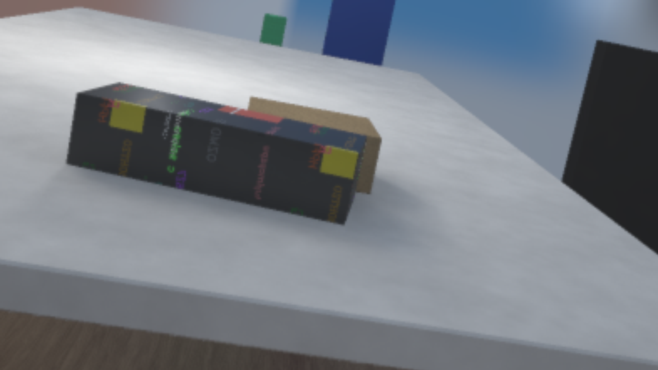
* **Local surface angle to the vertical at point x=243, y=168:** 0 degrees
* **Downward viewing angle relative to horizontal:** 14 degrees
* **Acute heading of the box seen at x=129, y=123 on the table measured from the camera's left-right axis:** 7 degrees
